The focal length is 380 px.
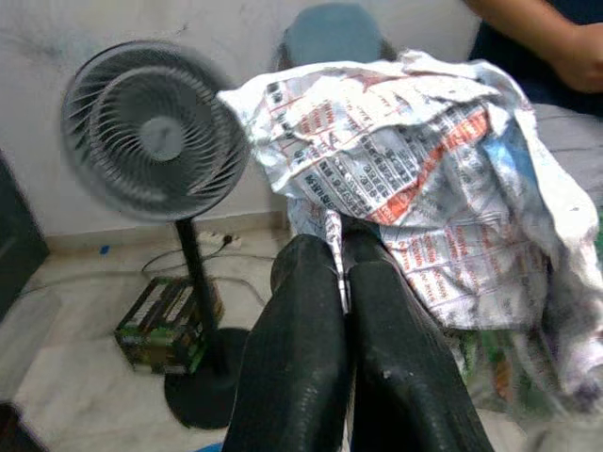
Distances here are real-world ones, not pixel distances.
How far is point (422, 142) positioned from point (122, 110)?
0.547 metres

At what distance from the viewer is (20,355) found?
104.6cm

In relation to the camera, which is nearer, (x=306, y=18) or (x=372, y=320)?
(x=372, y=320)

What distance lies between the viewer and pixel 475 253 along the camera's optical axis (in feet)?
0.318

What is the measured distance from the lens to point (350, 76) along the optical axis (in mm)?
99

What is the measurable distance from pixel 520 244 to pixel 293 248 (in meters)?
0.057

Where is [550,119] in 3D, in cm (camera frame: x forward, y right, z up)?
(64.9, 42.2, 17.9)

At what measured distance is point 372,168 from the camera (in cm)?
9.0

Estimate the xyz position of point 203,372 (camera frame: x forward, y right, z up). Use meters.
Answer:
(0.964, -0.244, -0.368)

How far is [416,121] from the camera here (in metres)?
0.090

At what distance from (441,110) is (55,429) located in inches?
43.77

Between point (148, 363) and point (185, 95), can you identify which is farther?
point (148, 363)

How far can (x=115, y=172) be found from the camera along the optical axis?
1.831 ft

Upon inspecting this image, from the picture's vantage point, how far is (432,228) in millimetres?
97

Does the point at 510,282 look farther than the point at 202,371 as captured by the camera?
No

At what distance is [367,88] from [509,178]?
4.0cm

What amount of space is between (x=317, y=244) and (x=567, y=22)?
0.740 m

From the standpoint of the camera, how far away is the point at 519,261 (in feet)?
0.310

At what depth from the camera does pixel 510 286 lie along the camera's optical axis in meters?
0.096

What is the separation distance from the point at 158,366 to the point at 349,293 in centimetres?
101.9

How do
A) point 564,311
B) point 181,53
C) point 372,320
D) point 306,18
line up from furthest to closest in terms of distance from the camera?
1. point 306,18
2. point 181,53
3. point 564,311
4. point 372,320

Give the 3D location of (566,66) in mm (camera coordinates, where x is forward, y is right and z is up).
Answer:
(605, 418, 250)

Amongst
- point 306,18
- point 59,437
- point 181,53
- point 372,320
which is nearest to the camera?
point 372,320
